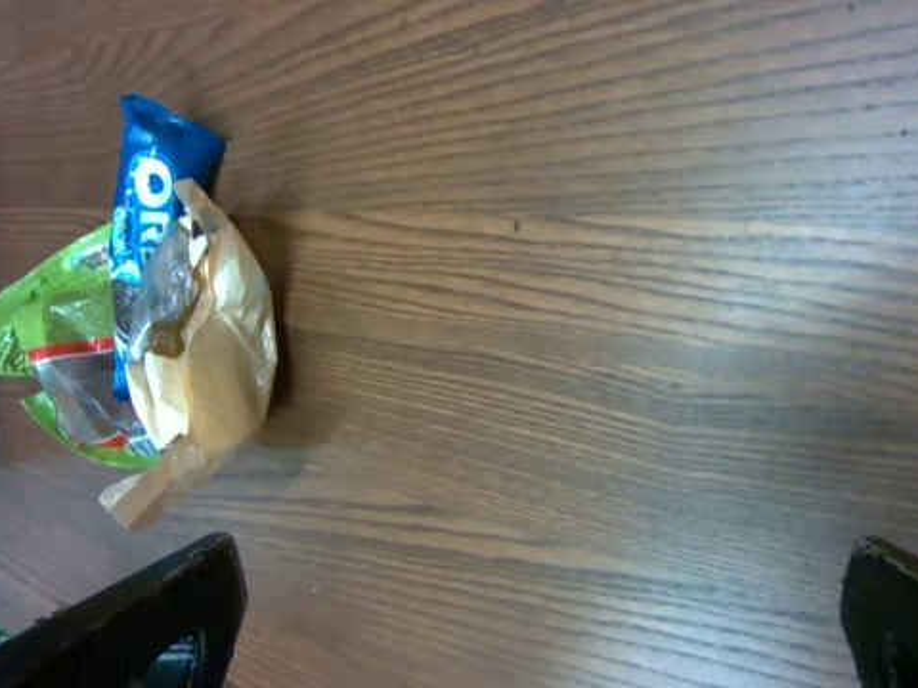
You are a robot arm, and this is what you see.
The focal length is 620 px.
[request] Shifting the gripper to the camera's left: is that moving closer to the blue packet near (173, 150)?
(A) no (B) yes
[reply] B
[request] When the gripper slides sideways to push the blue packet near (173, 150), which side of the gripper trails, left or right, from the camera's view?
(A) right (B) left
[reply] A
